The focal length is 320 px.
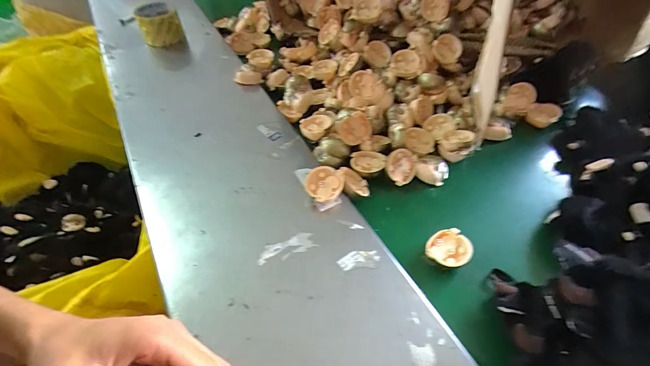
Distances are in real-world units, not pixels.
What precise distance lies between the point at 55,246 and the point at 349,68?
65.3cm

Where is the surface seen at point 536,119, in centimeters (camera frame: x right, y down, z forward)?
(35.0, -10.5, 53.1)

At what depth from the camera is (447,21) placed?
22.92 inches

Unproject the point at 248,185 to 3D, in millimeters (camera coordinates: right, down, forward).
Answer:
(-103, 4, 435)

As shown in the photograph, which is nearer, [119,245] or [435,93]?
[435,93]

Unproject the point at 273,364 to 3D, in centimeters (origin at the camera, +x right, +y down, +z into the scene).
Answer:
(-4.9, 17.1, 30.4)

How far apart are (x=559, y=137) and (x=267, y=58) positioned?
1.760 ft

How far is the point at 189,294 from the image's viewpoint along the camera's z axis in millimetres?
342

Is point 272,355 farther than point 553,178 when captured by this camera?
No

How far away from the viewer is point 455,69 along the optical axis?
591mm

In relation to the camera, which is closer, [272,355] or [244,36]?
[272,355]

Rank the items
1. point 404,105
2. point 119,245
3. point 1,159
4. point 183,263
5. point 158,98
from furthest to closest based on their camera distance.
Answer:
1. point 1,159
2. point 119,245
3. point 158,98
4. point 404,105
5. point 183,263

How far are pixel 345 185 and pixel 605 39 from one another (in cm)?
53.5

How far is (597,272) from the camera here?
266mm

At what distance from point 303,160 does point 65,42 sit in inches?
32.76

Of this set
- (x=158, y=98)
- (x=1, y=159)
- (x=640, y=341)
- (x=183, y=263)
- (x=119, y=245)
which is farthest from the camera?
(x=1, y=159)

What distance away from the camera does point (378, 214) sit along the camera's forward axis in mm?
437

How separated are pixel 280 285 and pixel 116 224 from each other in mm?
567

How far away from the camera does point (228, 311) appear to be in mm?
333

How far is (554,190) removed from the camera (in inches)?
18.68

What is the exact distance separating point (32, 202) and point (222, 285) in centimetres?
65.7

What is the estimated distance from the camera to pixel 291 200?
1.397 ft

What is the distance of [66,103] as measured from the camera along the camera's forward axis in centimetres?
77.5
